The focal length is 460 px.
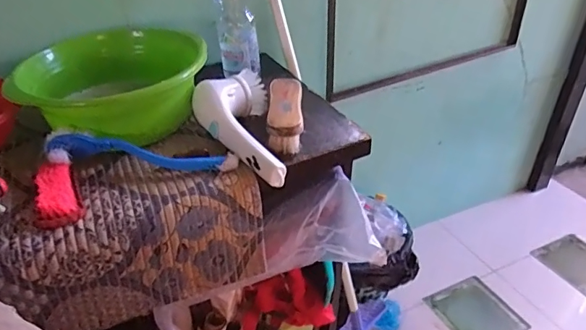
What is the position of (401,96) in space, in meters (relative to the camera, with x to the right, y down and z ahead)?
(0.319, -0.200, 1.357)

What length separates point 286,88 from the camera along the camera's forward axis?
0.717m

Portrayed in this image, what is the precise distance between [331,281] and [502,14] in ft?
3.045

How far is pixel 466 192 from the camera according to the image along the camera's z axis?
169.2cm

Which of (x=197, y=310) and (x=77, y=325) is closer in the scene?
(x=77, y=325)

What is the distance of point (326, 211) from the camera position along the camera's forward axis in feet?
2.430

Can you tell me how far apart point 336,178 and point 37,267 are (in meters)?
0.414

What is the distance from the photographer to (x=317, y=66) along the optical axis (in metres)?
1.066

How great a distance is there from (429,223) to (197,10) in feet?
3.588

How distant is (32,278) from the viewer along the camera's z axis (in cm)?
52.6

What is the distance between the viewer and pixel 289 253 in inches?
28.96

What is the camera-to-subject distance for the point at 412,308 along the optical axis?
133.1 cm

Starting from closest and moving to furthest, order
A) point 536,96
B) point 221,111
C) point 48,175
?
point 48,175
point 221,111
point 536,96

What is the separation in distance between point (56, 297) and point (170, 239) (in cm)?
14.7

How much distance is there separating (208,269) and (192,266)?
0.026 meters

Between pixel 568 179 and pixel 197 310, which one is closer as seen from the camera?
pixel 197 310

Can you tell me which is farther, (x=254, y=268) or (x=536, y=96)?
(x=536, y=96)

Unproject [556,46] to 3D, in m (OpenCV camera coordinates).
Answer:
(0.851, -0.382, 1.496)

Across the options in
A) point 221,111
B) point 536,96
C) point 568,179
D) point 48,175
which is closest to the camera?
point 48,175

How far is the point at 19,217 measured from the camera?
0.547 metres

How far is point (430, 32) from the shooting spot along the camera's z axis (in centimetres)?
122.8

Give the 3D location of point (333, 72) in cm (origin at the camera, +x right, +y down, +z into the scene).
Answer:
(9.3, -21.5, 107.8)

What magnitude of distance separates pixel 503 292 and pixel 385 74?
78.1cm
